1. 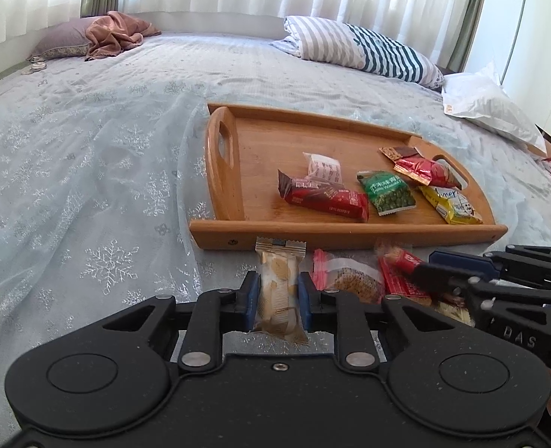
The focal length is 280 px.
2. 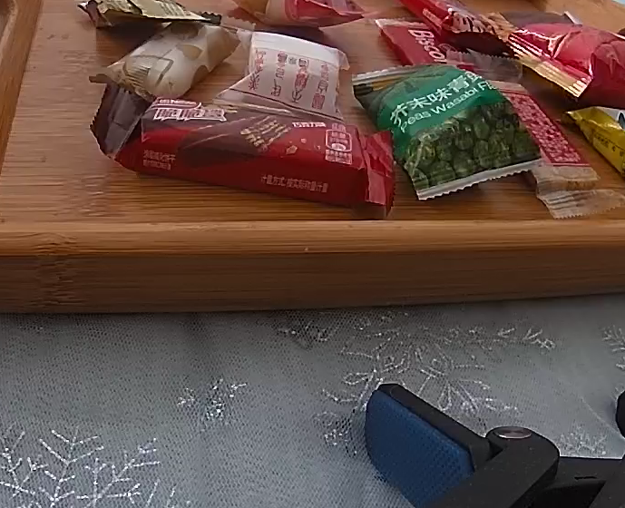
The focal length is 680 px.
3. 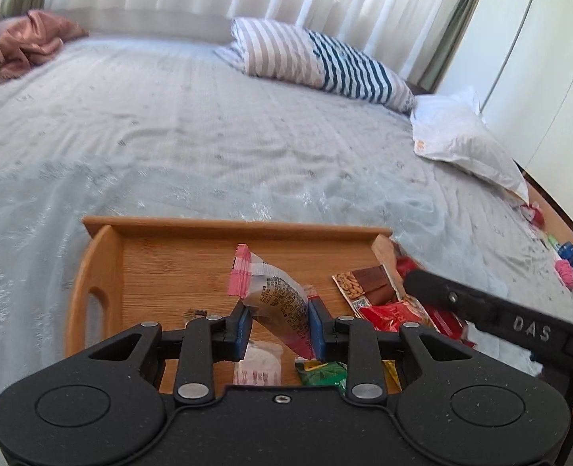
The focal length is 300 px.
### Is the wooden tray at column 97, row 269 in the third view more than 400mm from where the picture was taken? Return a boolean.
False

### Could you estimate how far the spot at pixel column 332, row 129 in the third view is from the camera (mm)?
Around 725mm.

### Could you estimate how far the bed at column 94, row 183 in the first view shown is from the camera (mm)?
Around 226mm.

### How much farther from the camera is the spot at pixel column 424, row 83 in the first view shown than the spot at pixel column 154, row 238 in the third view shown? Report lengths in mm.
920mm.

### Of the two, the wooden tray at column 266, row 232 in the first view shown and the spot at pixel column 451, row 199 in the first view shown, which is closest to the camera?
The wooden tray at column 266, row 232 in the first view shown.

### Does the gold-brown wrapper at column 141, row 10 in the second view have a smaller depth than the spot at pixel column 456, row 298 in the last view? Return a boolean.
False

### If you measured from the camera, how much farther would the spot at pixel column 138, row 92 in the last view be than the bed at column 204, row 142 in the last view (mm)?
Around 89mm.

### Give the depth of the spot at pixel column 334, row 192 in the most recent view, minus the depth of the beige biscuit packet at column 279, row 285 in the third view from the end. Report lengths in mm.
307mm.

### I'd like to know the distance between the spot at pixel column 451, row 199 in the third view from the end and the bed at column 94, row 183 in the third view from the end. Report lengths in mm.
Around 397mm.

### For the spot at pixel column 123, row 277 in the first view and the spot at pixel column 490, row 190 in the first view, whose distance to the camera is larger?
The spot at pixel column 490, row 190 in the first view.

